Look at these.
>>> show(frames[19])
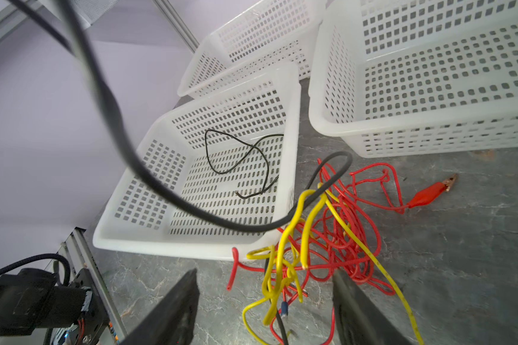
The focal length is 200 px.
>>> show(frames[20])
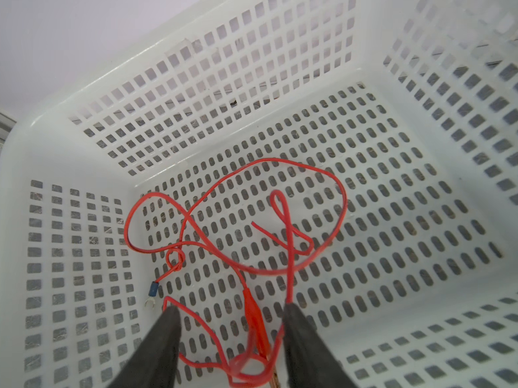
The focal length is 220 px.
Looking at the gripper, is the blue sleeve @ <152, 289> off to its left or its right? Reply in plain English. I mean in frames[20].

Left, that's it.

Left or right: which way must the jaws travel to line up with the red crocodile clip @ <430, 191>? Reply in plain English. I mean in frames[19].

For the red crocodile clip @ <430, 191>, it's right.

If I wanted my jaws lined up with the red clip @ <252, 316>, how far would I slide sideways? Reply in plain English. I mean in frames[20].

Roughly 20mm to the right for the red clip @ <252, 316>.

